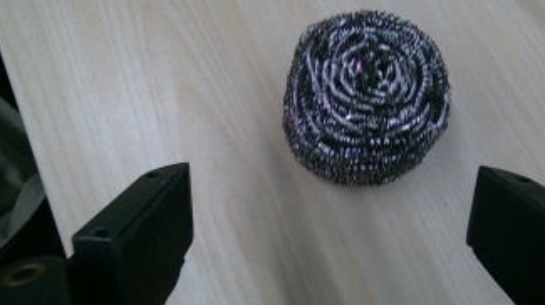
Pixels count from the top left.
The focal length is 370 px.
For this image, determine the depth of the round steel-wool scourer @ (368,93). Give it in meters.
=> 0.115
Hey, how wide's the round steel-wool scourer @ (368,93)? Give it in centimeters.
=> 5.4
